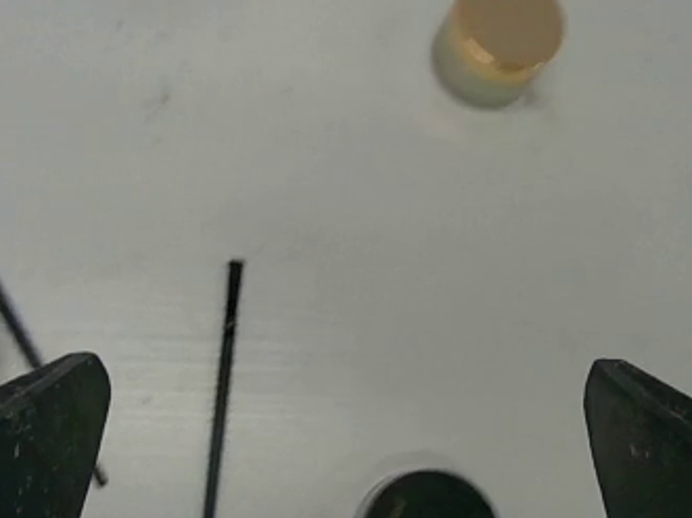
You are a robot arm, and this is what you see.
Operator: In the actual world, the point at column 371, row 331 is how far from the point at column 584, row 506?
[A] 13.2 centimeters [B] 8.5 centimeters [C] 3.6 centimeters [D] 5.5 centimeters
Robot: A
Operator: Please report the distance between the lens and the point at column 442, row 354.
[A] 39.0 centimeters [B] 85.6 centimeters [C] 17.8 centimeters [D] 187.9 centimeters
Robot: A
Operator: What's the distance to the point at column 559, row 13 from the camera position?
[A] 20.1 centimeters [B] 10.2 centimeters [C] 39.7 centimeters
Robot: C
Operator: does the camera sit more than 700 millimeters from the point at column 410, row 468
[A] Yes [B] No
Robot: B
